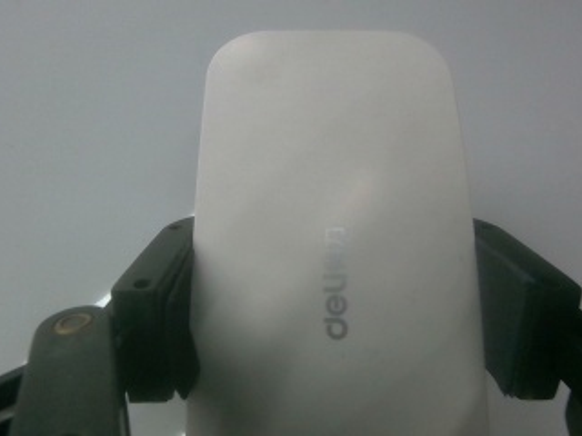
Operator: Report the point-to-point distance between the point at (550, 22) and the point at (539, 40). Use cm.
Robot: 1.8 cm
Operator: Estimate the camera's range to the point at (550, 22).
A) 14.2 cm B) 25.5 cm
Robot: B
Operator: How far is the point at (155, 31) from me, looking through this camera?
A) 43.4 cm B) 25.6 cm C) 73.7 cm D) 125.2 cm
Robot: B
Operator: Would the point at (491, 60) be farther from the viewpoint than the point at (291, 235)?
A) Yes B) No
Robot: A
